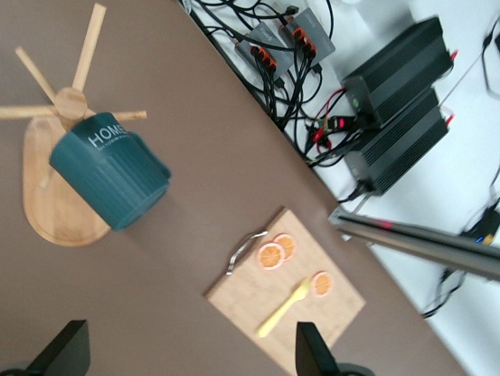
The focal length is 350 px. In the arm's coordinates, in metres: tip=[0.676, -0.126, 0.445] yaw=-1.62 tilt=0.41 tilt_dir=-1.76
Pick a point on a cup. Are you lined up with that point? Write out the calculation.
Cup: pixel (108, 164)
Going straight down, the gripper lands at: (99, 213)
Gap right in the image ≈ -0.010 m (measured parallel to the ground, though from here the point appears right of the landing spot)
Gap up in the image ≈ 0.082 m
Image right, in the arm's axes = (cos(yaw), sin(yaw)) = (cos(-1.62), sin(-1.62)) = (-0.049, -0.999)
Image up, in the arm's axes = (-sin(yaw), cos(yaw)) = (0.999, -0.049)
Move = gap right × image right + gap up × image up = -0.010 × (-0.049, -0.999) + 0.082 × (0.999, -0.049) = (0.082, 0.006) m
New position = tip + move = (0.676, -0.126) + (0.082, 0.006) = (0.758, -0.120) m
Length of the move = √(0.082² + 0.006²) = 0.082 m
Lined up (within 0.02 m)? 0.082 ≥ 0.02, so no
